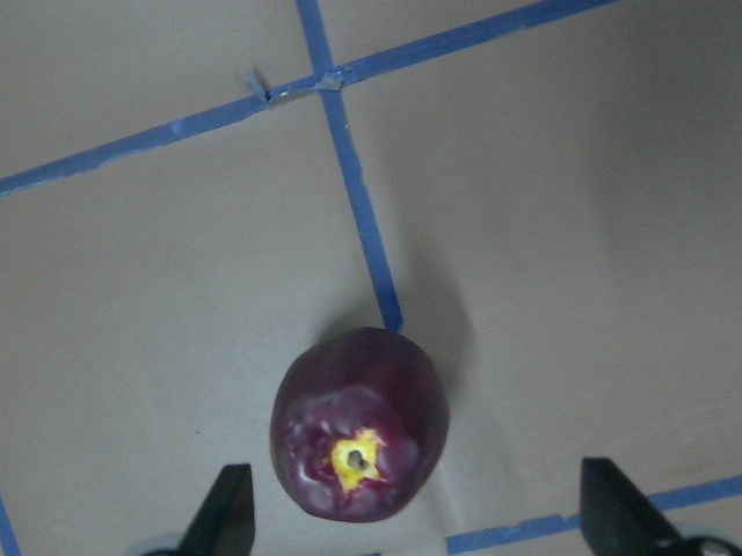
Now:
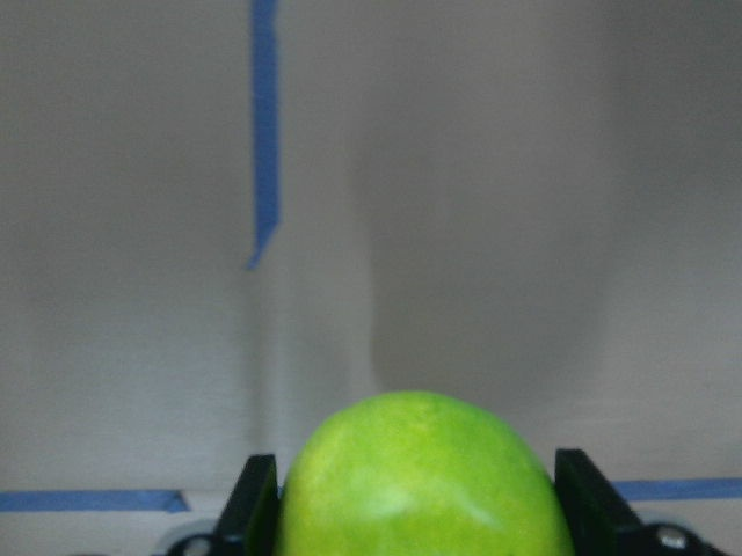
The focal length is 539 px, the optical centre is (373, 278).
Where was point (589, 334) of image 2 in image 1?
[683, 350]
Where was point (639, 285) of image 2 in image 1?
[715, 299]
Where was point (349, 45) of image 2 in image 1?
[426, 176]
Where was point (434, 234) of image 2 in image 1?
[528, 300]
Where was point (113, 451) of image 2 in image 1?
[313, 530]
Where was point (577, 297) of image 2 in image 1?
[664, 322]
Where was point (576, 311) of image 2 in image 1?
[666, 333]
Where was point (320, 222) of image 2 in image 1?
[435, 313]
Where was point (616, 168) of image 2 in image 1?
[666, 211]
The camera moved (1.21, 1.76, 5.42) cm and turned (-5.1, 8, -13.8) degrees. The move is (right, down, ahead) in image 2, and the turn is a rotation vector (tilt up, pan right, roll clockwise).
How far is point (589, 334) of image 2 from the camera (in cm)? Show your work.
In image 1: (683, 350)
Lens distortion: small
With the camera's turn undone = (683, 350) rotated by (5.1, -8, 13.8) degrees = (569, 357)
Disparity in y = 357 - 334 = 23 px
Pixels from centre = 357 - 278 = 79 px
Depth = (focal length * move down - pixels from centre * move ahead) / disparity = (539 * 1.76 - 79 * 5.42) / 23 = (948.64 - 428.18) / 23 = 520.46 / 23 = 22.6 cm
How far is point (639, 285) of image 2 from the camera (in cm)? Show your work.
In image 1: (715, 299)
Lens distortion: small
With the camera's turn undone = (715, 299) rotated by (5.1, -8, 13.8) degrees = (609, 318)
Disparity in y = 318 - 285 = 33 px
Pixels from centre = 318 - 278 = 40 px
Depth = (focal length * move down - pixels from centre * move ahead) / disparity = (539 * 1.76 - 40 * 5.42) / 33 = (948.64 - 216.8) / 33 = 731.84 / 33 = 22.2 cm
